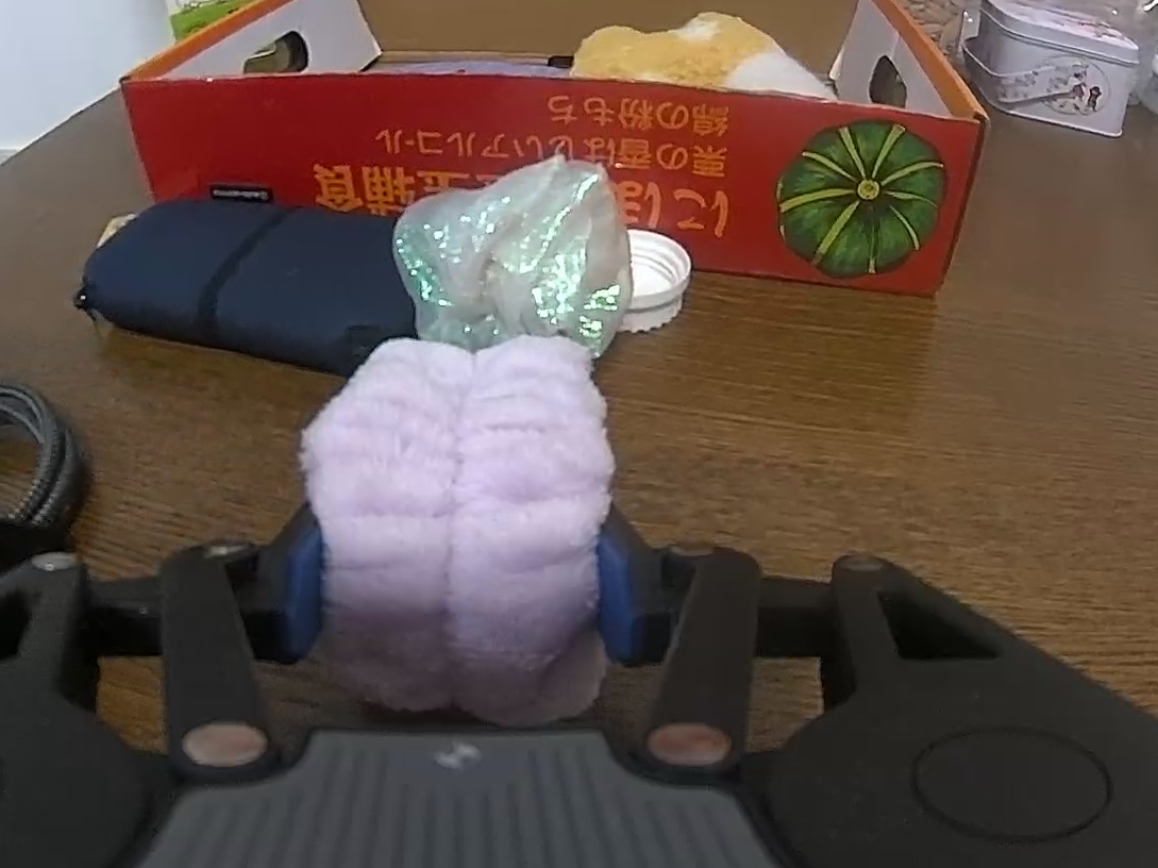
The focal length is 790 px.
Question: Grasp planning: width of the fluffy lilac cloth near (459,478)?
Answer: About 1.6 in.

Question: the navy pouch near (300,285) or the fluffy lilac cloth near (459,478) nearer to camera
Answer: The fluffy lilac cloth.

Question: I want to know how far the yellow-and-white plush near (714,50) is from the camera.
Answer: About 12.6 in.

